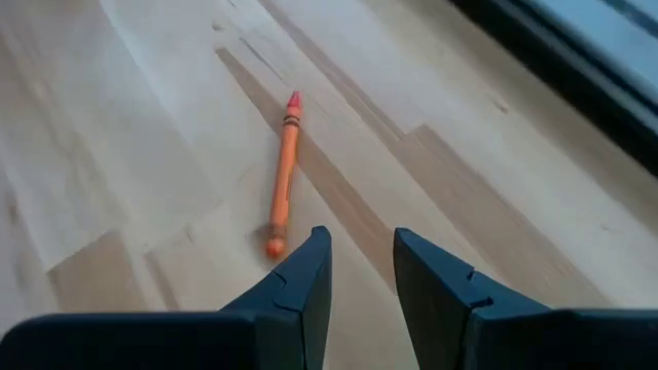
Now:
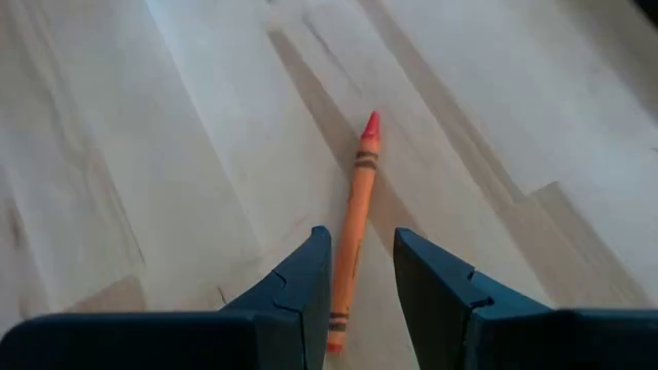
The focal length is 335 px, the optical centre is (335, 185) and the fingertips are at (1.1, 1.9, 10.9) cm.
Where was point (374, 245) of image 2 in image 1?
[301, 179]
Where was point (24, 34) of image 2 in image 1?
[19, 63]
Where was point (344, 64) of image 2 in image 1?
[271, 63]
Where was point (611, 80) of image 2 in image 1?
[452, 57]
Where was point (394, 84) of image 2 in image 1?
[307, 72]
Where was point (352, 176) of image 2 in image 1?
[281, 133]
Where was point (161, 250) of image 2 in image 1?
[139, 206]
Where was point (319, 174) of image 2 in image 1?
[257, 135]
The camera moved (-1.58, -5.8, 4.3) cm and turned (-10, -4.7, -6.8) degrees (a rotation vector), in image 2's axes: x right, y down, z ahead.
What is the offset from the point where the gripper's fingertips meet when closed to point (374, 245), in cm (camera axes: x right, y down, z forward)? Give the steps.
Match in image 1: (301, 179)
Lens distortion: small
Corrected for the turn = (301, 179) rotated by (10, 4.7, 6.8) degrees = (333, 118)
Shift in y = 118 − 245 = -127 px
Pixels from centre = 118 − 185 = -67 px
Depth = (focal length × move down − pixels from centre × move ahead) ÷ shift = (335 × (-5.8) − (-67) × 4.3) ÷ (-127) = (-1943 − (-288.1)) ÷ (-127) = -1654.9 ÷ (-127) = 13.0 cm
Right of the camera = (x − centre x) × depth ÷ focal length = (374 − 335) × 13.0 ÷ 335 = 1.5 cm
Down from the camera = (y − centre y) × depth ÷ focal length = (245 − 185) × 13.0 ÷ 335 = 2.3 cm
Offset = (right, down, depth) − fingertips = (1.5, 2.3, 13.0) − (1.1, 1.9, 10.9) = (0.4, 0.4, 2.1) cm
Between the fingers? no
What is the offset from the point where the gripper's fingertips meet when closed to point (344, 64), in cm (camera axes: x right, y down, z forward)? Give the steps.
Match in image 1: (271, 63)
Lens distortion: small
Corrected for the turn = (271, 63) rotated by (10, 4.7, 6.8) degrees = (314, -12)
Shift in y = -12 − 64 = -76 px
Pixels from centre = -12 − 185 = -197 px
Depth = (focal length × move down − pixels from centre × move ahead) ÷ shift = (335 × (-5.8) − (-197) × 4.3) ÷ (-76) = (-1943 − (-847.1)) ÷ (-76) = -1095.9 ÷ (-76) = 14.4 cm
Right of the camera = (x − centre x) × depth ÷ focal length = (344 − 335) × 14.4 ÷ 335 = 0.4 cm
Down from the camera = (y − centre y) × depth ÷ focal length = (64 − 185) × 14.4 ÷ 335 = -5.2 cm
Offset = (right, down, depth) − fingertips = (0.4, -5.2, 14.4) − (1.1, 1.9, 10.9) = (-0.7, -7.1, 3.5) cm
Between the fingers? no
